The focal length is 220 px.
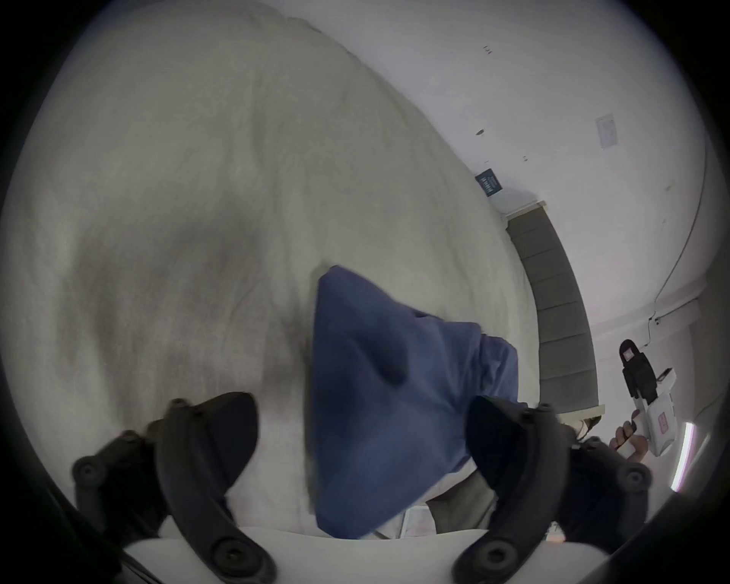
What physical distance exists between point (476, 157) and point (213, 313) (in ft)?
4.137

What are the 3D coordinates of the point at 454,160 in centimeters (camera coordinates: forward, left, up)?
(68.5, -34.3, 50.9)

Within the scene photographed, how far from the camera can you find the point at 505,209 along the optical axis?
1.148m

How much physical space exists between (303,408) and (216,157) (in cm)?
16.9

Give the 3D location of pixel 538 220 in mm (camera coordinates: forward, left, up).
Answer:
(949, -1004, 421)

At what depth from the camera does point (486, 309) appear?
378 mm

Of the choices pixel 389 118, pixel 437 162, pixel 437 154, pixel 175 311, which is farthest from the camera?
pixel 437 154

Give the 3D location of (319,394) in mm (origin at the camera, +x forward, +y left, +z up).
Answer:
(117, 27, -60)

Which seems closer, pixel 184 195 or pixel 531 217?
pixel 184 195

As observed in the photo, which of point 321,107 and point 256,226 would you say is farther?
point 321,107

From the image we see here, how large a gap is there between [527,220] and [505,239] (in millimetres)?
355

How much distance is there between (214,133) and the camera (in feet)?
0.339

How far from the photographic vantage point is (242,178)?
11.6 cm

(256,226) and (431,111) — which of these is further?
(431,111)

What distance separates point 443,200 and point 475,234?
15.7 centimetres

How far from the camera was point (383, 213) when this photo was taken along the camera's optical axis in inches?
8.36

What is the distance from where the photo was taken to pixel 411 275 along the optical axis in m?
0.217

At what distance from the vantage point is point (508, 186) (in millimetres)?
995

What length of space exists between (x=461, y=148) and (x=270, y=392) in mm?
1219

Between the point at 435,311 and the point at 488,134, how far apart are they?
1.093 metres

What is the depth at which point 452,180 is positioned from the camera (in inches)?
19.45

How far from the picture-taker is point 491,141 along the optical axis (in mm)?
789

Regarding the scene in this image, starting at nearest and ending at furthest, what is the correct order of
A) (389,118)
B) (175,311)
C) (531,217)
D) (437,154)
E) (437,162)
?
(175,311) < (389,118) < (437,162) < (437,154) < (531,217)
